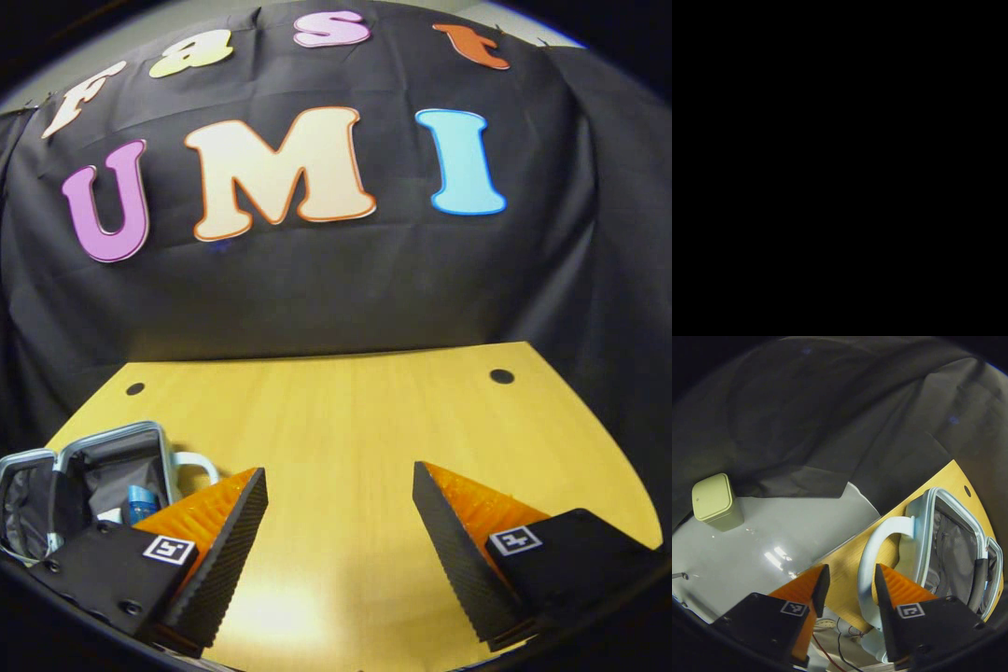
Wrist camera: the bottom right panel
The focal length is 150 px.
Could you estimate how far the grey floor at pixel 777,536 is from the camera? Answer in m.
About 0.763m.

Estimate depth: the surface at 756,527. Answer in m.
It's about 0.734m away.

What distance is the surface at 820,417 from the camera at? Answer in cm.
Depth: 41.7cm.

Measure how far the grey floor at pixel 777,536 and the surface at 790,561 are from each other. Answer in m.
It's about 0.167m.

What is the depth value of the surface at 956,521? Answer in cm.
Roughly 20.9cm from the viewpoint.

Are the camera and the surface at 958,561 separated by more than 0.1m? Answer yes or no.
Yes

